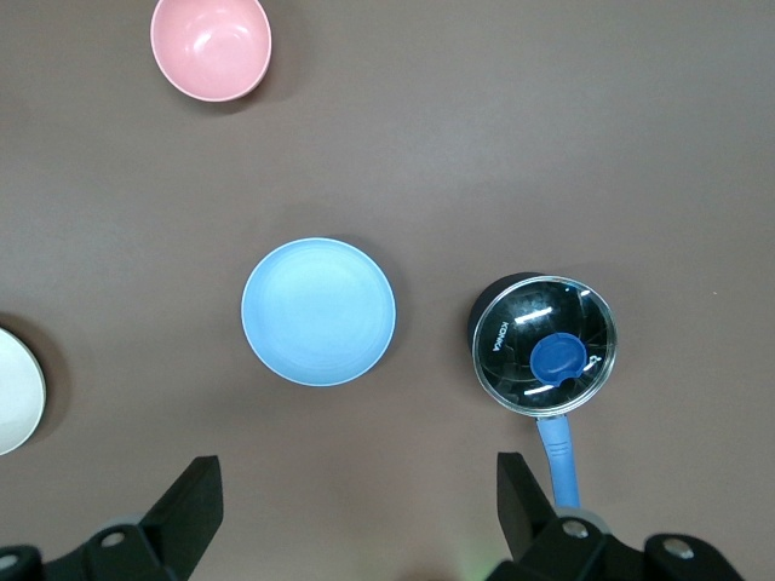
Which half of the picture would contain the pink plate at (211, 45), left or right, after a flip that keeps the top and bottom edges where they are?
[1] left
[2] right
2
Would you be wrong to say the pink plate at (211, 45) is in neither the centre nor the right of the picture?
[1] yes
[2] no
2
